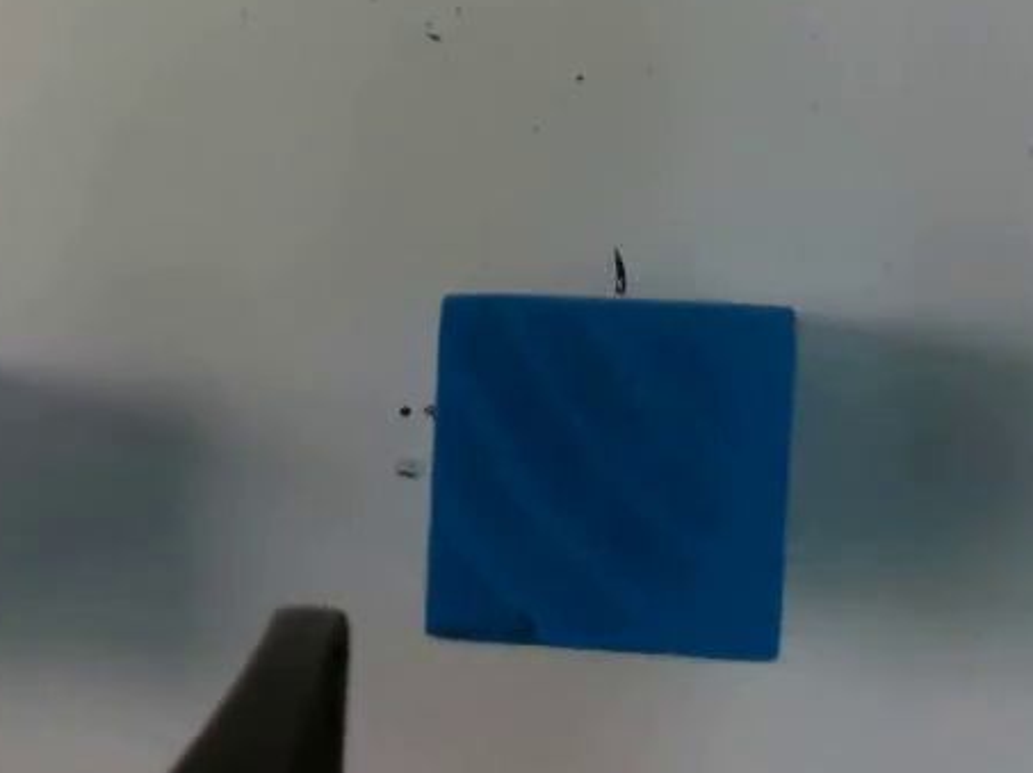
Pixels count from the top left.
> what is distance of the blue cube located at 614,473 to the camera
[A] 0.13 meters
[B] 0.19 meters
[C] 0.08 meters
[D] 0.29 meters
B
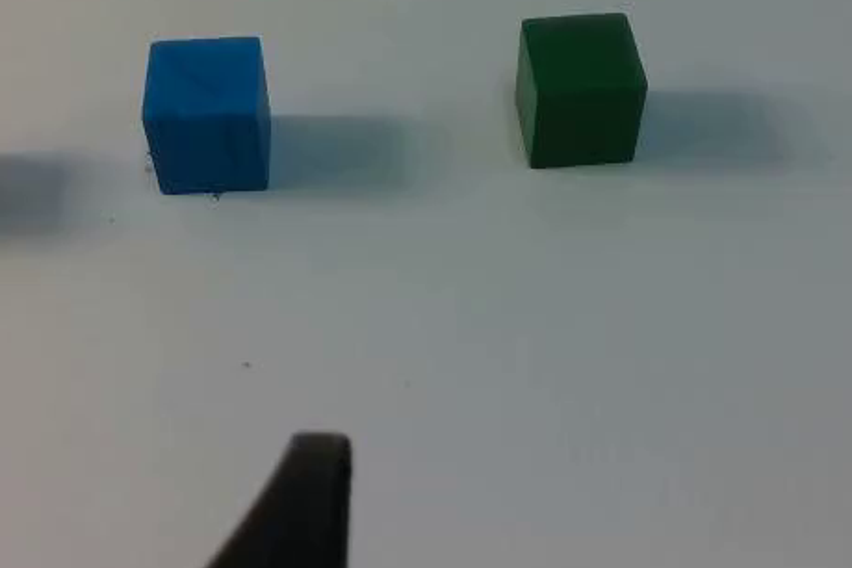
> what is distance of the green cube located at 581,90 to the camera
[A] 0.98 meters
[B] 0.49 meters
B
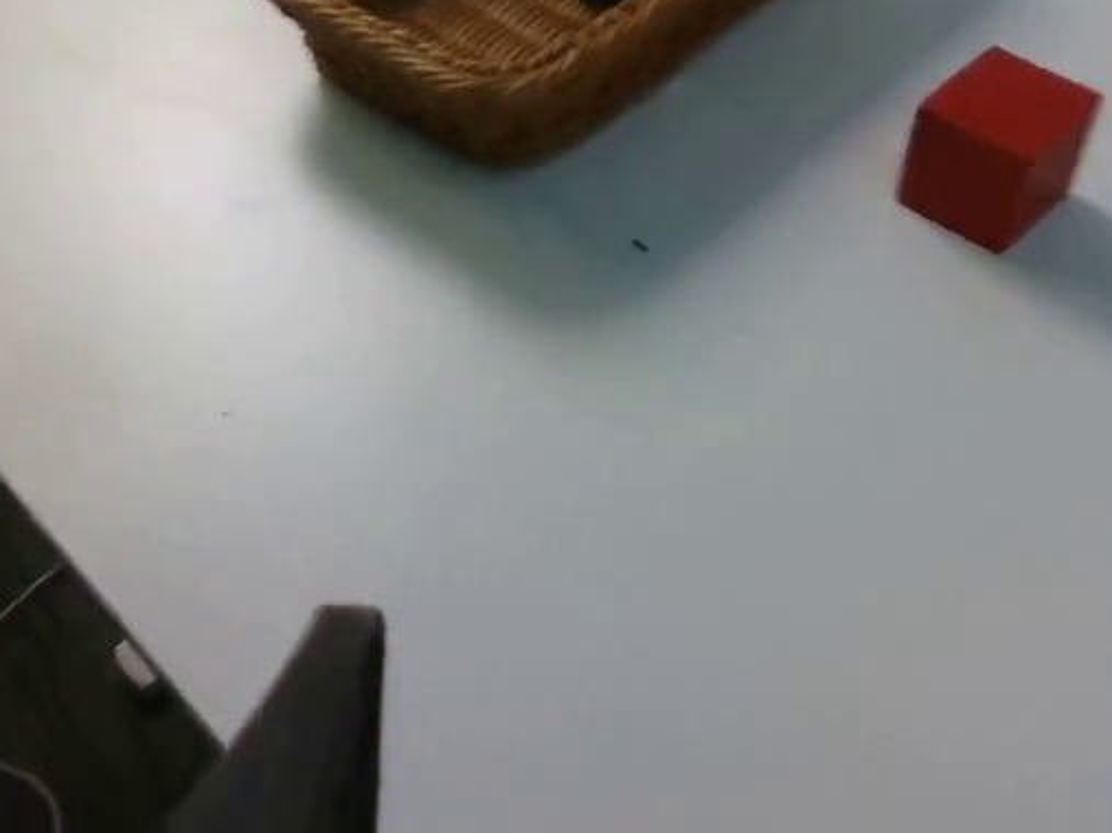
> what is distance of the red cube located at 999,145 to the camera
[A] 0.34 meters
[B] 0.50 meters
B
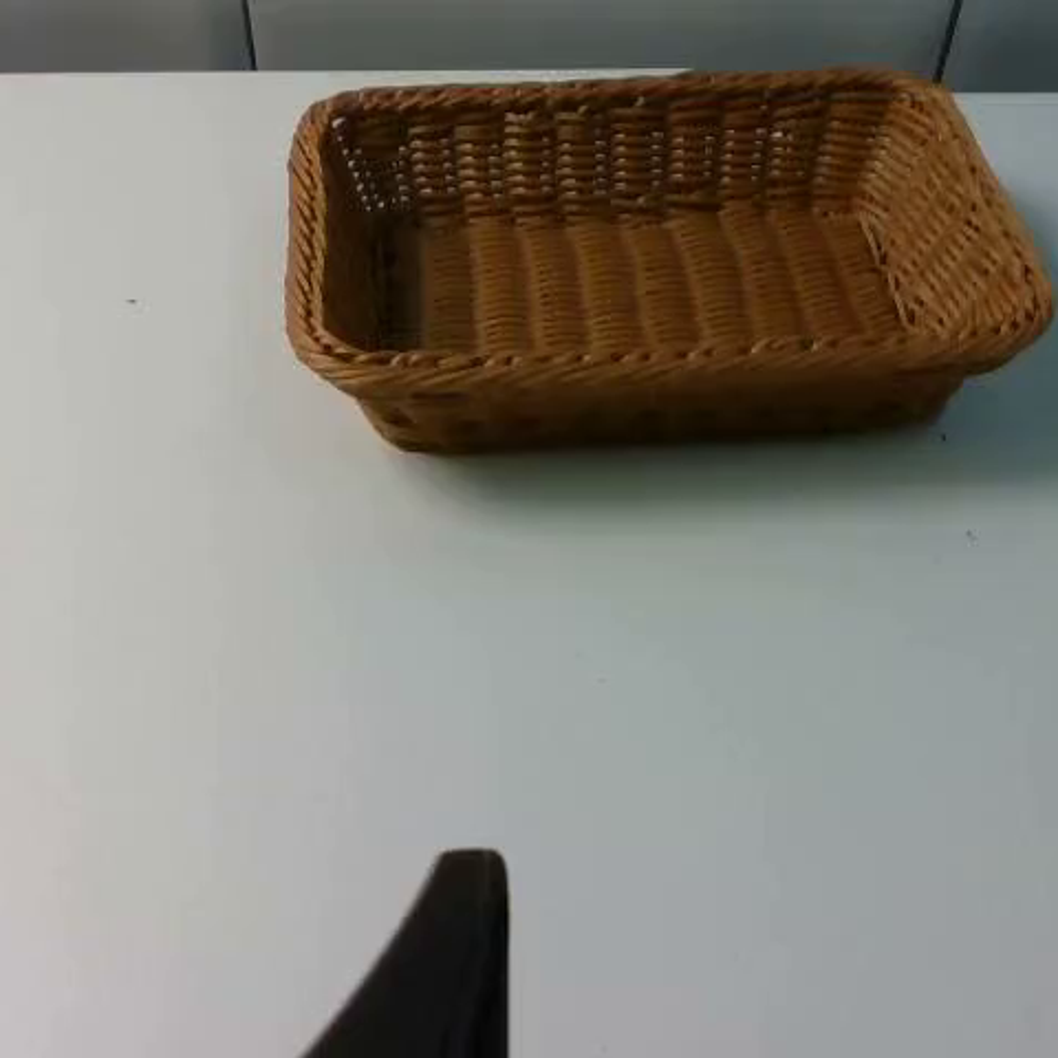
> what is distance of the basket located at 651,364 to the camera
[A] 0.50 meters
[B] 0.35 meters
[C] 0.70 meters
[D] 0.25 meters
A
